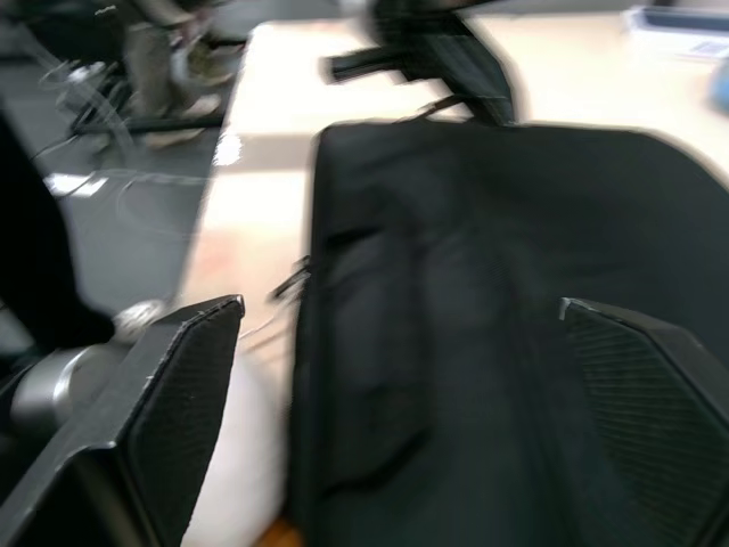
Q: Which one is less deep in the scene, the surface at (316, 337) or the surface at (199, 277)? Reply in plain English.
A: The surface at (316, 337) is nearer the lens.
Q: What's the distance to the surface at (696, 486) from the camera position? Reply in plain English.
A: The depth is 62 millimetres.
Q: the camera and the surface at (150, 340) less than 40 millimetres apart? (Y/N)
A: N
